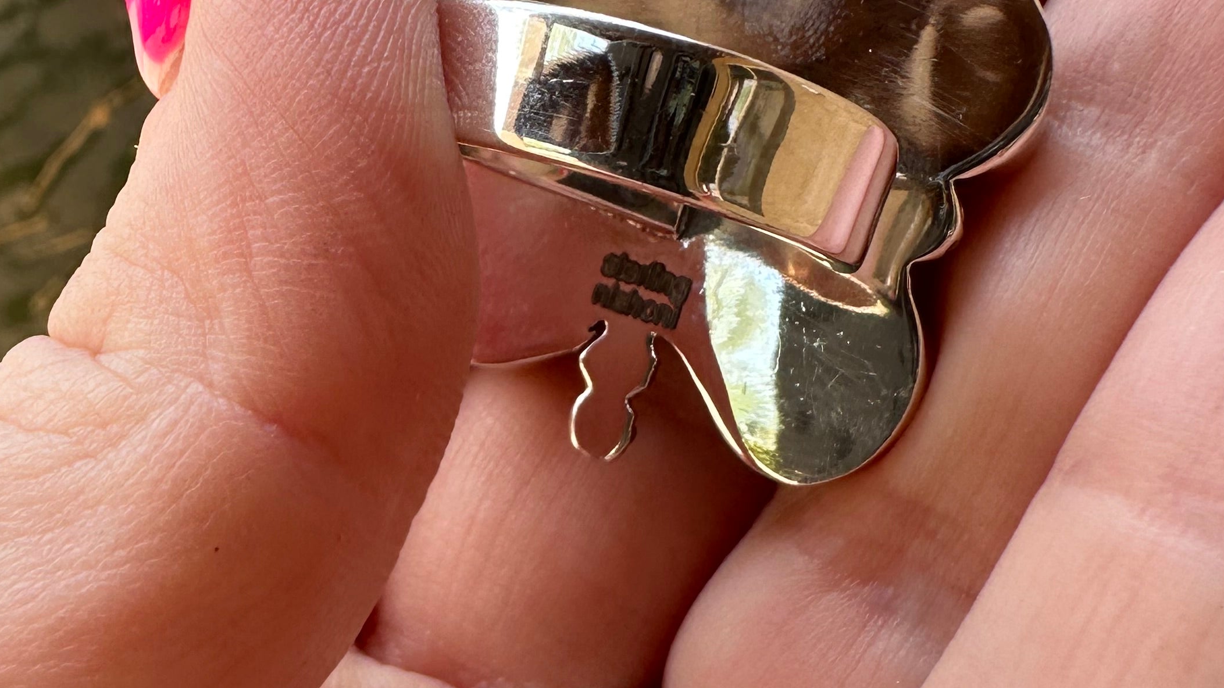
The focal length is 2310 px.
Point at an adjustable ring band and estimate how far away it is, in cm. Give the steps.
Pixel: (664, 124)
Endpoints: (443, 53), (884, 194)
Span in pixels = sqrt((884 - 443)**2 + (194 - 53)**2) = 463 px
Real span ~ 2.1 cm
Depth = focal length * real span / span in pixels = 2310 * 2.1 / 463 = 10.5 cm
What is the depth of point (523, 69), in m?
0.10
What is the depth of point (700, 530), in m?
0.12
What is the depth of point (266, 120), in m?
0.09
